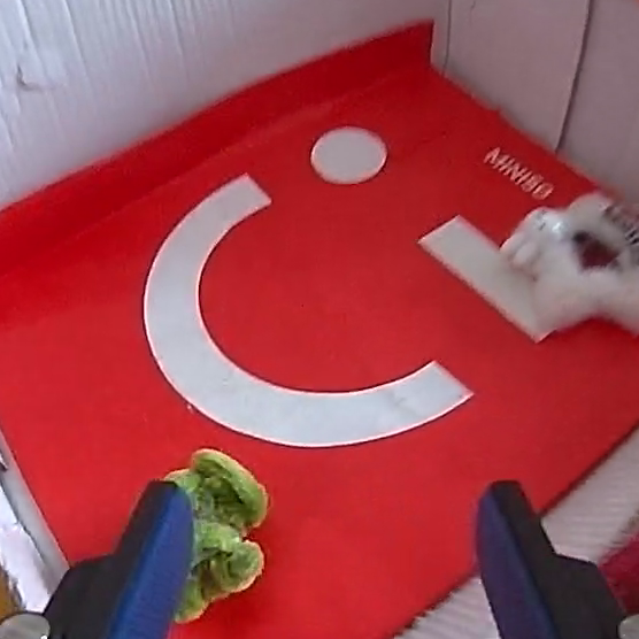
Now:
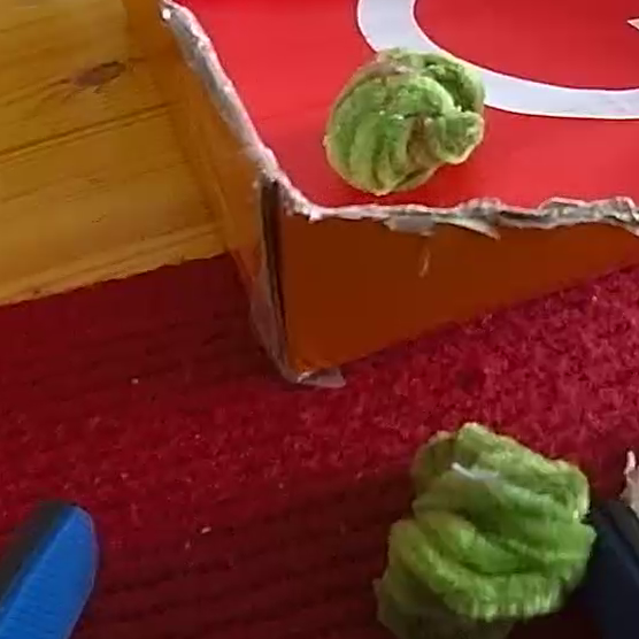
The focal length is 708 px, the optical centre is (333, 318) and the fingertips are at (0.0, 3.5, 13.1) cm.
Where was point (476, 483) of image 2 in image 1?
out of view
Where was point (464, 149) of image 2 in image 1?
[250, 576]
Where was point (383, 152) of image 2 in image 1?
[180, 596]
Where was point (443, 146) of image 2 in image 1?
[230, 578]
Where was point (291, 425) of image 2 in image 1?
out of view
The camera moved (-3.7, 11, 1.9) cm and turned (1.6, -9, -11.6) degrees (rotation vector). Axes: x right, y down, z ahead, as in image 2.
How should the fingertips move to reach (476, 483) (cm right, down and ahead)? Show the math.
Match in image 1: out of view, so can't triangulate
Estimated depth: about 10.3 cm
Right of the camera: about 2.2 cm
Down from the camera: about 2.5 cm
From the fingertips = (right, down, depth) - fingertips = (2.2, 2.5, 10.3) - (0.0, 3.5, 13.1) = (2.2, -1.0, -2.8) cm
Between the fingers? maybe
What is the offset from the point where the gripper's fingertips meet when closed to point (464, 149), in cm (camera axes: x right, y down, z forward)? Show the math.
Match in image 1: (250, 576)
Lens distortion: significant, but it mostly cancels in the depth
Without the rotation = (250, 576) rotated by (-1.6, 9, 11.6) degrees = (309, 585)
Disparity in y = 585 - 149 = 436 px
Pixels from centre = 585 - 318 = 267 px
Depth = (focal length * move down - pixels from centre * move ahead) / disparity = (708 * 11 - 267 * 1.9) / 436 = (7788 - 507.3) / 436 = 7280.7 / 436 = 16.7 cm
Right of the camera: about 3.2 cm
Down from the camera: about -4.1 cm
From the fingertips = (right, down, depth) - fingertips = (3.2, -4.1, 16.7) - (0.0, 3.5, 13.1) = (3.2, -7.6, 3.6) cm
Between the fingers? no
